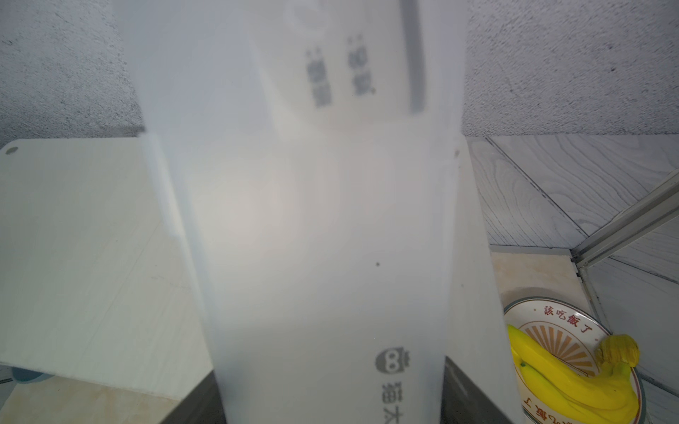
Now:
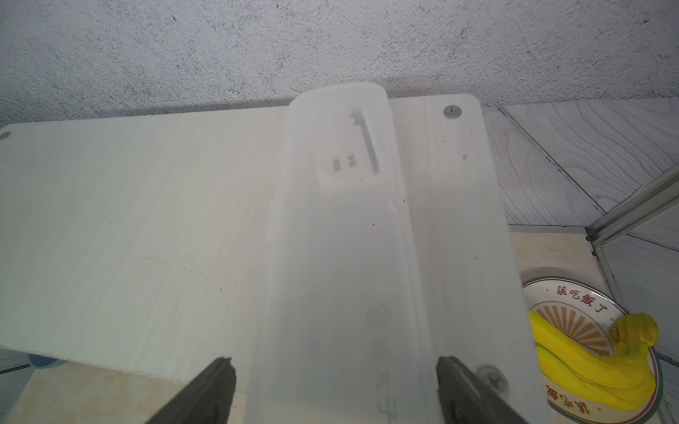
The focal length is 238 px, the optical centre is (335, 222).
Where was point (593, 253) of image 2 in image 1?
[578, 275]
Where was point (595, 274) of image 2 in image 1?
[580, 295]
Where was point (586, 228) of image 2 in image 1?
[570, 250]
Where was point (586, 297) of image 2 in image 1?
[571, 317]
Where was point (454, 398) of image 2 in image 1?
on the gripper
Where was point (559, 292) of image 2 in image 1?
[546, 312]
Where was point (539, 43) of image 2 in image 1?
[521, 83]
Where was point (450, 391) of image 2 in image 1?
on the gripper
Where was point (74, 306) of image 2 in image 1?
[79, 323]
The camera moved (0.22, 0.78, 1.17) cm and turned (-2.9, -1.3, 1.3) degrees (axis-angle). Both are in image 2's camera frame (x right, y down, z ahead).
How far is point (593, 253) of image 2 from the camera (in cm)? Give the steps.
Same point in image 1: (578, 275)
Lens distortion: small
Corrected for the turn = (578, 275) rotated by (2.9, 1.3, -1.3) degrees = (588, 258)
Parallax in x = 588 − 593 = -5 px, too small to triangulate
Depth by eye ≈ 42.6 cm
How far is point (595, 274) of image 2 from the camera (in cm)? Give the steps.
Same point in image 1: (580, 295)
Lens distortion: small
Corrected for the turn = (580, 295) rotated by (2.9, 1.3, -1.3) degrees = (589, 278)
Parallax in x = 589 − 595 = -6 px, too small to triangulate
Depth by eye ≈ 40.8 cm
